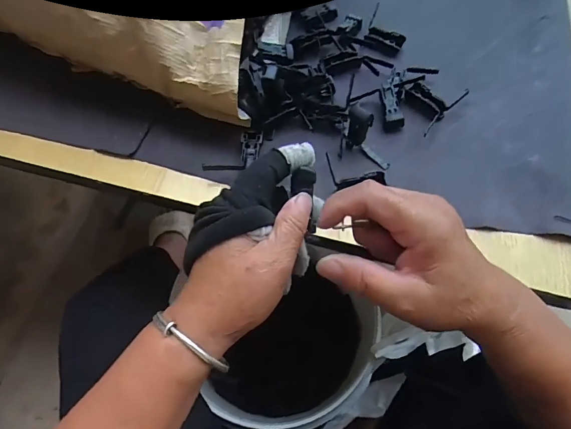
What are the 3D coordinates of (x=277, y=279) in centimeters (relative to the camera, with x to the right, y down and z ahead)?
(-0.5, 4.0, 22.6)

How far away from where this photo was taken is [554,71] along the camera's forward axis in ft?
1.37

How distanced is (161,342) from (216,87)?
218 mm

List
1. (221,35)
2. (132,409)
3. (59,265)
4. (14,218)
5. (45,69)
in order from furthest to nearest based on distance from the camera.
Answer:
(59,265), (14,218), (45,69), (221,35), (132,409)

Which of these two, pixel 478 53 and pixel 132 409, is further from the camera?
pixel 478 53

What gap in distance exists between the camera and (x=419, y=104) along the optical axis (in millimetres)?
409

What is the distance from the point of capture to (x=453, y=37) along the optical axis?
469 mm

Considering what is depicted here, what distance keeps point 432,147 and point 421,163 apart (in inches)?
0.98

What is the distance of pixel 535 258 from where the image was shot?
32.4cm

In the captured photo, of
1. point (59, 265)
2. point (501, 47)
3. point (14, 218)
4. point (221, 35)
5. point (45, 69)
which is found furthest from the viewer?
point (59, 265)

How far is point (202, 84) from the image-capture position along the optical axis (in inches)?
13.05

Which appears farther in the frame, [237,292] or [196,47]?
[196,47]

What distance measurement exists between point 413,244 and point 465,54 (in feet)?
1.16

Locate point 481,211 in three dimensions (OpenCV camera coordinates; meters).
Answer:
(0.177, -0.003, 0.339)

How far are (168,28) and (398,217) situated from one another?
25.9 centimetres

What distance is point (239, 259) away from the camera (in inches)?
8.63

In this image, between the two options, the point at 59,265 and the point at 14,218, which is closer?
the point at 14,218

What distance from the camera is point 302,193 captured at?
0.26m

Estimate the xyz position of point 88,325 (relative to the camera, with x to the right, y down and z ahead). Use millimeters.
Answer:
(-232, 131, 440)

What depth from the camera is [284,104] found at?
38.6 cm

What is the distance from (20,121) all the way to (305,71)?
42.6 cm

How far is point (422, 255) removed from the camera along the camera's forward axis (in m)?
0.21

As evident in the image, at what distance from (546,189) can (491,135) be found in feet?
0.26
